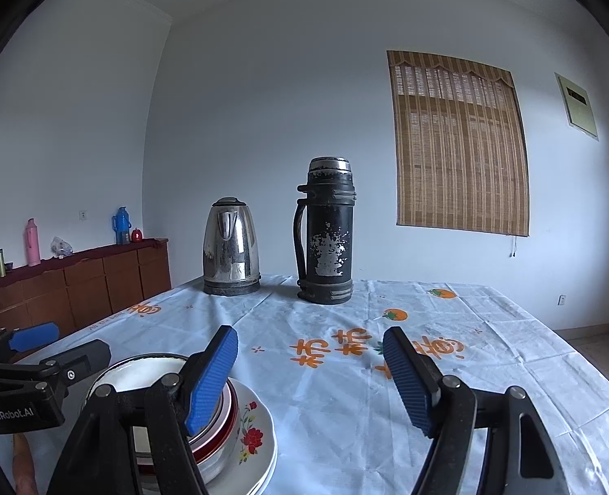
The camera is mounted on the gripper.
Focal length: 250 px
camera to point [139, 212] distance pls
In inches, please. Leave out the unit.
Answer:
92.9
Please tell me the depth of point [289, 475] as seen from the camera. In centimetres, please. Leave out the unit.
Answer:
14.2
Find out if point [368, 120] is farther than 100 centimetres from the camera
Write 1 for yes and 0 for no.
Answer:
1
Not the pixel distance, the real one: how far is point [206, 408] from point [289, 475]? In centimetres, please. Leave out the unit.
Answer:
14.6
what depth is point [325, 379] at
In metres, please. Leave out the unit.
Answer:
0.285
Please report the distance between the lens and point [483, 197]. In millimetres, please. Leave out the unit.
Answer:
1532
